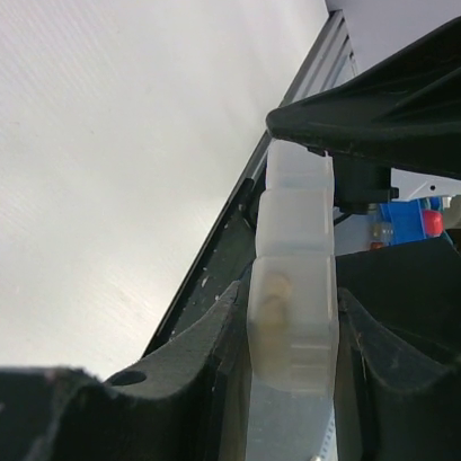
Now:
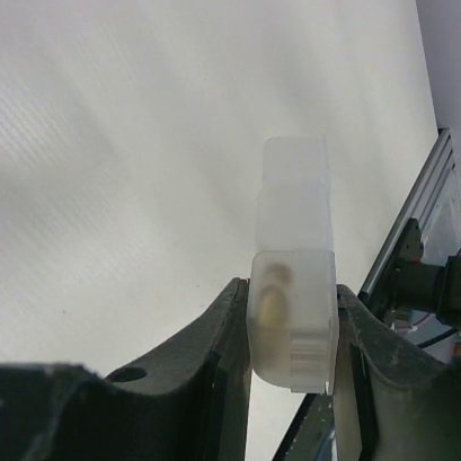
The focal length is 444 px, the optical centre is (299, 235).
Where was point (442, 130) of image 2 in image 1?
[334, 12]
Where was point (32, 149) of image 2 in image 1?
out of view
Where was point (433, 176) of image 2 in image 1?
[325, 60]
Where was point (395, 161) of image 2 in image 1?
[272, 33]
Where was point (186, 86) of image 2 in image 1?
out of view
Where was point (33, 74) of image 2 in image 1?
out of view
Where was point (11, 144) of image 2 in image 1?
out of view
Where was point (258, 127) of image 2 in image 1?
out of view
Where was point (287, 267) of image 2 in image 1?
moved
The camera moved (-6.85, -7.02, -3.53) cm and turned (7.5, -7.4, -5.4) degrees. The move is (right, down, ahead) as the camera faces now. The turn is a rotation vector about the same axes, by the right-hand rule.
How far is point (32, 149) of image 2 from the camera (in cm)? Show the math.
In image 1: out of view, so can't triangulate
Depth by eye ≈ 21.3 cm
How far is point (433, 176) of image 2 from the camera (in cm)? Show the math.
In image 1: (325, 60)
Lens distortion: small
Without the rotation = (325, 60) rotated by (-7.5, 7.4, 5.4) degrees = (394, 127)
Parallax in y = 127 - 176 = -49 px
Pixels from centre = 127 - 235 = -108 px
Depth = (focal length · move down - pixels from centre · move ahead) / parallax = (444 · (-7.02) - (-108) · (-3.53)) / (-49) = (-3116.88 - 381.24) / (-49) = -3498.12 / (-49) = 71.4 cm
